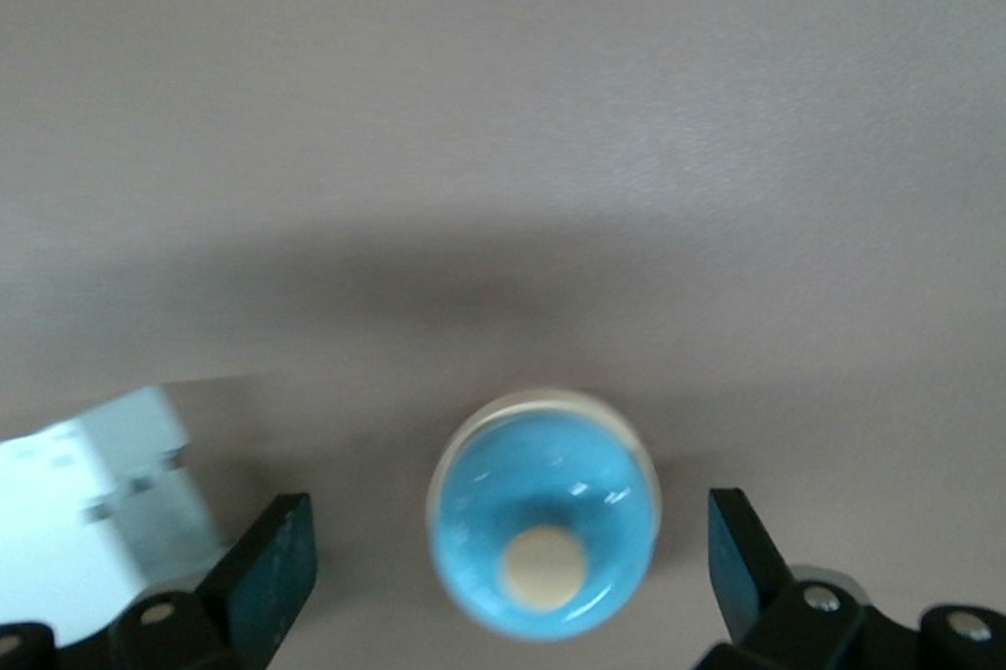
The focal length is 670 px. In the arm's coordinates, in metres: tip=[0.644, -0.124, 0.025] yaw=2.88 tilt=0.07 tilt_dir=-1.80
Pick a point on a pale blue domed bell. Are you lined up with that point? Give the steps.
Pale blue domed bell: pixel (544, 511)
Spot straight below the gripper: (511, 498)
Gap right in the picture ≈ 0.008 m
Gap up in the picture ≈ -0.003 m
Picture right, in the arm's axes = (cos(yaw), sin(yaw)) = (cos(2.88), sin(2.88)) = (-0.966, 0.259)
Picture up, in the arm's axes = (-sin(yaw), cos(yaw)) = (-0.259, -0.966)
Move = gap right × picture right + gap up × picture up = 0.008 × (-0.966, 0.259) + (-0.003) × (-0.259, -0.966) = (-0.007, 0.005) m
New position = tip + move = (0.644, -0.124) + (-0.007, 0.005) = (0.637, -0.119) m
Length of the move = √((-0.007)² + 0.005²) = 0.009 m
Lined up (within 0.02 m)? 0.009 < 0.02, so yes
